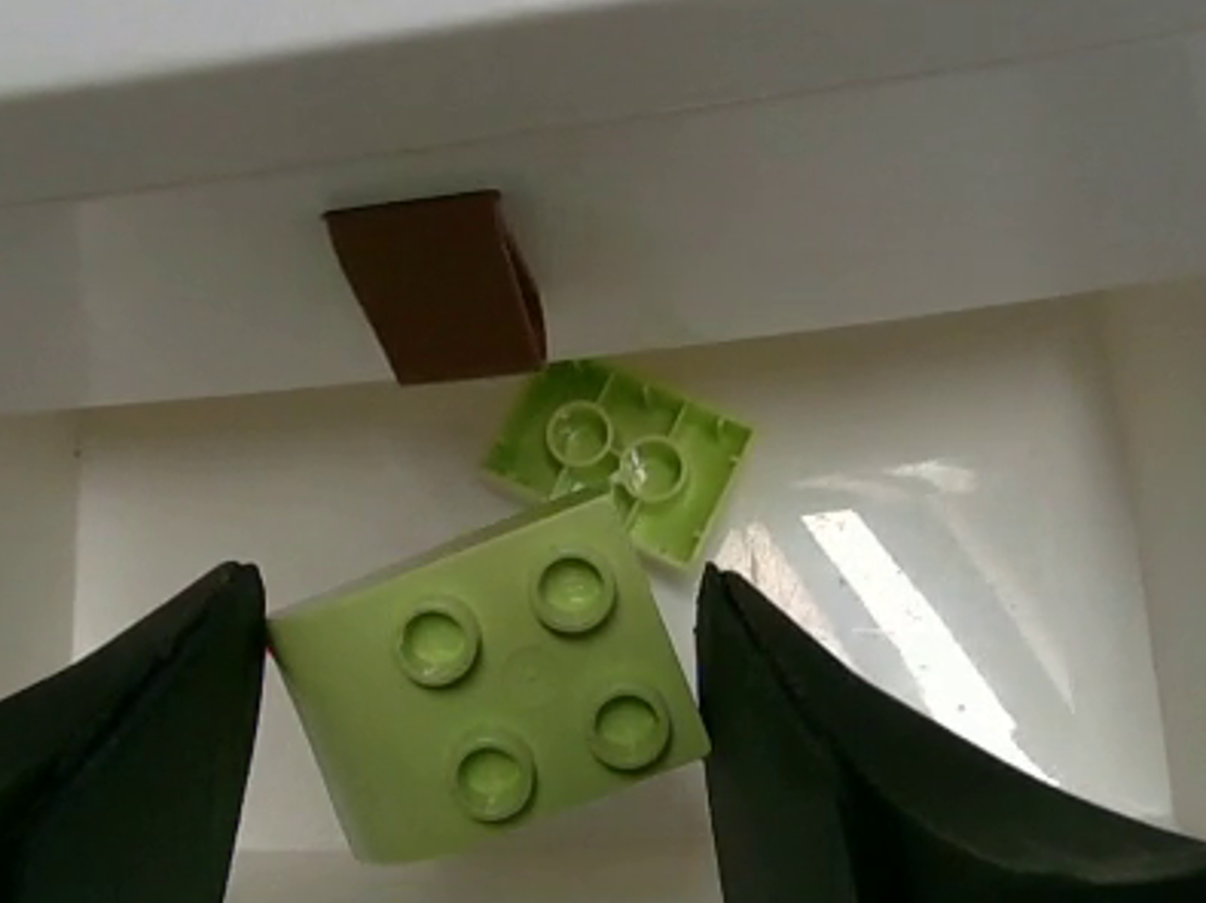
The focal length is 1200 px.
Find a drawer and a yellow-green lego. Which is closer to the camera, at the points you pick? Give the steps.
Drawer: at (1027, 507), depth ≈ 25.8 cm
Yellow-green lego: at (483, 687), depth ≈ 13.2 cm
Depths: 13.2 < 25.8
Closer to the camera: yellow-green lego
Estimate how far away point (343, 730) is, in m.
0.134
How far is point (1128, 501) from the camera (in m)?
0.255
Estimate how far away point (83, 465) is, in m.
0.297
